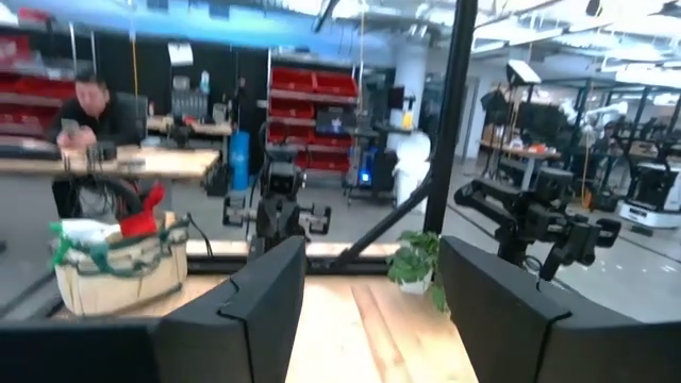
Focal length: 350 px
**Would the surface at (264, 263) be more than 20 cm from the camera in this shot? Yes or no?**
no

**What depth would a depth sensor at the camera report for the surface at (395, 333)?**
About 62 cm.

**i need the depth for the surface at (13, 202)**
Maybe 327 cm.

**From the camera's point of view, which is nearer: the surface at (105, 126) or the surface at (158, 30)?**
The surface at (105, 126), it seems.

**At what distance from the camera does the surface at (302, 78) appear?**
I'd say 458 cm.

